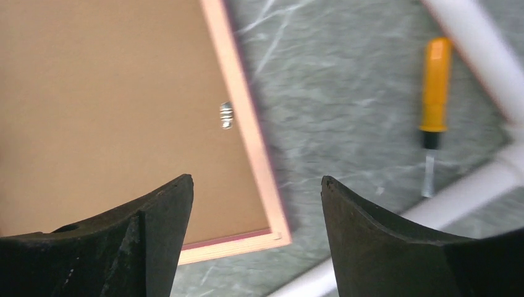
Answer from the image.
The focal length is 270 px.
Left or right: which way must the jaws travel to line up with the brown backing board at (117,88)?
Left, I think.

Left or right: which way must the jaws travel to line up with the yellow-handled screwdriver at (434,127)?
Right, I think.

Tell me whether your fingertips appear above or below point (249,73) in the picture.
The fingertips appear below point (249,73) in the picture.

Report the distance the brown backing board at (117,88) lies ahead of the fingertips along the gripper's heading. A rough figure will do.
About 5in.

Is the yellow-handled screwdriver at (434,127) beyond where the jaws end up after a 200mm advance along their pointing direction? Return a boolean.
False

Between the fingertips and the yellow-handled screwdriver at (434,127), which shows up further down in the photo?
In the photo, the fingertips appear further down.

